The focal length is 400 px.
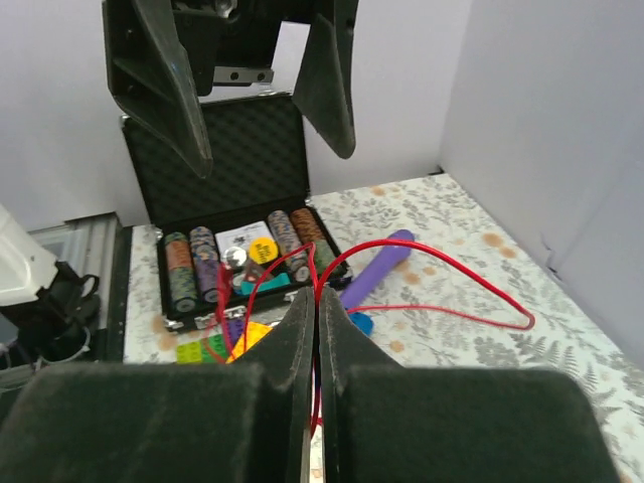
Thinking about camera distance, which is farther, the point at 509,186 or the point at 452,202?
the point at 452,202

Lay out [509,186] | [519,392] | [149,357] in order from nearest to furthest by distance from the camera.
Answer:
1. [519,392]
2. [149,357]
3. [509,186]

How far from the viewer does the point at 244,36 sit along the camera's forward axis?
0.249 metres

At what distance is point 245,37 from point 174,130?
3.50 inches

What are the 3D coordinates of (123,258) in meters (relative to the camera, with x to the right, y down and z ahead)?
(-0.363, 0.022, 0.717)

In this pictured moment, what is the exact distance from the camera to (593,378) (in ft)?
1.788

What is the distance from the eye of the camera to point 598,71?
21.74 inches

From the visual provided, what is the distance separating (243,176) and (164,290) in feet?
0.815

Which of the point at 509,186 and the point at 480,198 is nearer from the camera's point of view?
the point at 509,186

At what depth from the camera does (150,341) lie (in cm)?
58.3

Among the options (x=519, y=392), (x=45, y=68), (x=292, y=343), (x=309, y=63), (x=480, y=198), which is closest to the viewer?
(x=519, y=392)

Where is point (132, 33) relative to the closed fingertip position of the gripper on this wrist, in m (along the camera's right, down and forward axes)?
(-0.095, -0.127, 0.049)

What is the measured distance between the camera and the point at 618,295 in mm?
587

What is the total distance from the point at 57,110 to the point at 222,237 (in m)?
0.338

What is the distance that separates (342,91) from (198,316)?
43.0 cm

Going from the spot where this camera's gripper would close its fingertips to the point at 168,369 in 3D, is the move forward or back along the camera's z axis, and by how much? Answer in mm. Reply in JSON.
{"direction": "back", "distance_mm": 115}

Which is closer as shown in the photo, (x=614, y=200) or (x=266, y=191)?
(x=614, y=200)

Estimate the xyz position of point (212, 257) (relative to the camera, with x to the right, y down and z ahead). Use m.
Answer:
(-0.182, 0.018, 0.657)

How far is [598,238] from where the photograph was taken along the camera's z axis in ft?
1.974

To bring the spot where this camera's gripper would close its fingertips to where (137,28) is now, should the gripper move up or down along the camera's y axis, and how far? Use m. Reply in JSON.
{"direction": "up", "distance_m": 0.130}

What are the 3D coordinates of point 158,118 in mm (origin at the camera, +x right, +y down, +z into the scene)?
(-89, -69, 213)

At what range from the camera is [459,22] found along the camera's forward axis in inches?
29.95

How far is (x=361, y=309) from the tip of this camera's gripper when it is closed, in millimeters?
493

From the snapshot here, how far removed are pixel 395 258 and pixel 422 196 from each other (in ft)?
0.801

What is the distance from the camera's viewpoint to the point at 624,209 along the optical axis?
554 millimetres

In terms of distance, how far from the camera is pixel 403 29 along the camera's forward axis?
73.4 centimetres

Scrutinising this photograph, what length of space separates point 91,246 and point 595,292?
0.881 metres
